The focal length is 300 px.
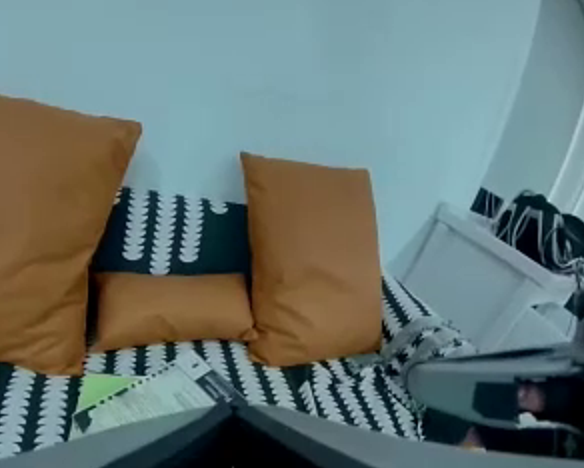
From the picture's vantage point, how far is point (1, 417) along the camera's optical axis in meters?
0.291

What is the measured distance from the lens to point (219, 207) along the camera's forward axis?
0.740 metres

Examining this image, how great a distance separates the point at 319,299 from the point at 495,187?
163.2 cm

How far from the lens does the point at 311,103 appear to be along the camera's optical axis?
787 mm

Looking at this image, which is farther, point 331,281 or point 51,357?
point 331,281

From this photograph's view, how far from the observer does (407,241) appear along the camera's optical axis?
1.225 meters

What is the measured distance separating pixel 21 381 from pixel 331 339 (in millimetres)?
671

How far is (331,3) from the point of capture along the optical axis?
0.691 meters

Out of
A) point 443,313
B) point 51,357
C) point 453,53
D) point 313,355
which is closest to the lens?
point 51,357

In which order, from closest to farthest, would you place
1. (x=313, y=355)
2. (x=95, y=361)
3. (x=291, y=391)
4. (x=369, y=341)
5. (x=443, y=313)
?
1. (x=95, y=361)
2. (x=291, y=391)
3. (x=313, y=355)
4. (x=369, y=341)
5. (x=443, y=313)

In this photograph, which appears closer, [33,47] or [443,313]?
[33,47]

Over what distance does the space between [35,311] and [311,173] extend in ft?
2.238

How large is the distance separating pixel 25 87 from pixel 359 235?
0.864m

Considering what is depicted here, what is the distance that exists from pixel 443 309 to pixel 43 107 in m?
1.395

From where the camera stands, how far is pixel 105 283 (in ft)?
1.844

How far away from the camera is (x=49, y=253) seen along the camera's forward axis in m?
0.402

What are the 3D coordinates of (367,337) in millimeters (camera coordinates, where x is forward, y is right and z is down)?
(785, 206, 271)

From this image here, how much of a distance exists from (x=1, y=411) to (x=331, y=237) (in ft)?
2.533

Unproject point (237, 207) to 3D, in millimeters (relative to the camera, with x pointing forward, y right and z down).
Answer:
(769, -140, -71)

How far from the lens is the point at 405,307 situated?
2.743 ft

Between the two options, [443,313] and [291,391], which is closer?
[291,391]

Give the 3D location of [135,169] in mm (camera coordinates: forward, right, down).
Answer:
(645, -365, -161)

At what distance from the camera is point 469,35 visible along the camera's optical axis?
0.932 m
